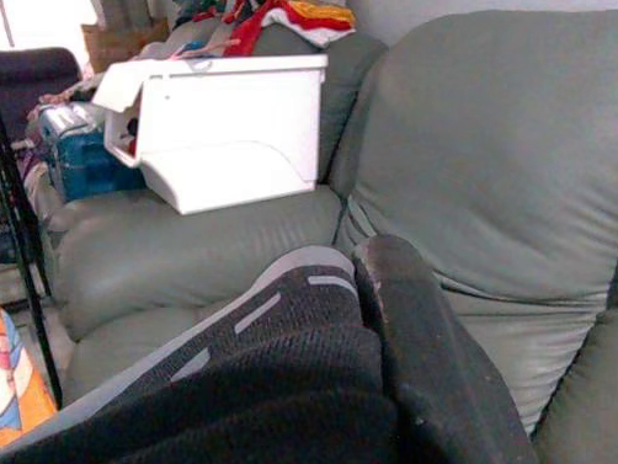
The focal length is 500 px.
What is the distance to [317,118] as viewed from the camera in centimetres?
100.8

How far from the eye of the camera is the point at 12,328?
0.545m

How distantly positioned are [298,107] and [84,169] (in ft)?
1.644

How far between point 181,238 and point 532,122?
607 mm

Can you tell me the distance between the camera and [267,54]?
1203mm

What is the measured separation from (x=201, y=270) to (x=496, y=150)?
536 millimetres

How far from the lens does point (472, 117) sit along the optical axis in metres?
0.704

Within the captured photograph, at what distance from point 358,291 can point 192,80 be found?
0.861 meters

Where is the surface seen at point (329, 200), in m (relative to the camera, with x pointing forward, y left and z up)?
(1.027, -0.042, 0.067)

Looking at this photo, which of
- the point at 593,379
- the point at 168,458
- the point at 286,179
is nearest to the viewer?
the point at 168,458

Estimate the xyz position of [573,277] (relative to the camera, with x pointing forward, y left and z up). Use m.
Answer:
(0.646, -0.346, -0.060)

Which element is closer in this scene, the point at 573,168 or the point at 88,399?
the point at 88,399

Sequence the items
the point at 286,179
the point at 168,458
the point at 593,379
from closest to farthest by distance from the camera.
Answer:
the point at 168,458, the point at 593,379, the point at 286,179

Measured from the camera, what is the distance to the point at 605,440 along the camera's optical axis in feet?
1.883

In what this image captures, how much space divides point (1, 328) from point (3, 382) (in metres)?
0.065

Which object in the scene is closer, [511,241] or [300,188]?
[511,241]

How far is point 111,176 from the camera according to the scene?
43.92 inches

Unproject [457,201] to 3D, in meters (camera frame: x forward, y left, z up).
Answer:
(0.721, -0.217, 0.045)

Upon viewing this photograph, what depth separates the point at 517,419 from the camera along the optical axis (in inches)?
3.26

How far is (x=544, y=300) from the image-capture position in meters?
0.672

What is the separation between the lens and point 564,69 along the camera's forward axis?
0.631 meters

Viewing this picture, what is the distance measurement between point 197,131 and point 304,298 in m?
0.871

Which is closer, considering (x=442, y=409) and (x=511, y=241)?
(x=442, y=409)
